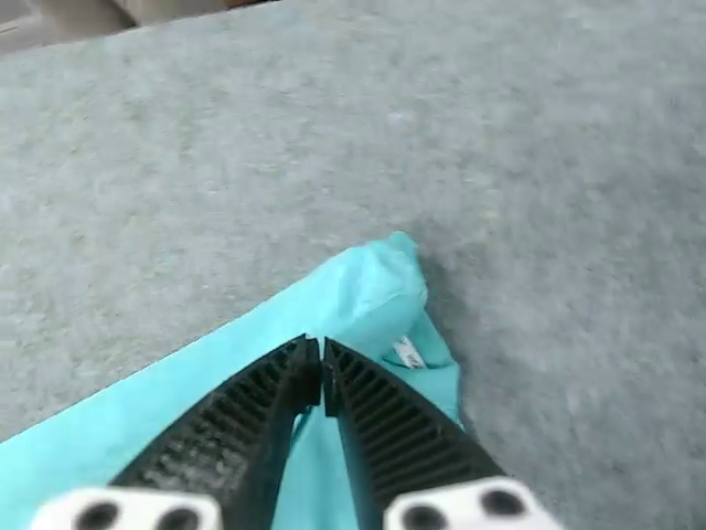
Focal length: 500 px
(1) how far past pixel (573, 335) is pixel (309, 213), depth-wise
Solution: 1.7 in
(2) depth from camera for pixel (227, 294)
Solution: 13.1 in
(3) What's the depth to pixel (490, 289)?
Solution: 11.6 in
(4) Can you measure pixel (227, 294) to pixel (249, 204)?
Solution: 2.4 in
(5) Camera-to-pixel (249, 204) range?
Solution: 13.2 in
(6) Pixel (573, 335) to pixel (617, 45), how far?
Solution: 6.7 in
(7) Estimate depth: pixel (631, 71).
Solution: 11.4 in
